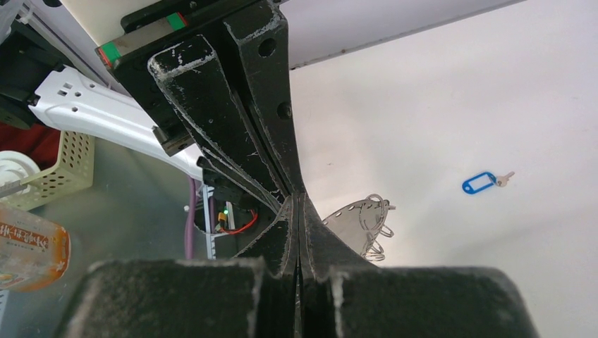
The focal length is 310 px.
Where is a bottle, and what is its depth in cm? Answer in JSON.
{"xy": [34, 239], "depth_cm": 43.2}
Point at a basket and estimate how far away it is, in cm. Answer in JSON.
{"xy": [65, 179], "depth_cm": 50.9}
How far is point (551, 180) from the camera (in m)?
0.420
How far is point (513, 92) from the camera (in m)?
0.496
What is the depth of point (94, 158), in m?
0.579
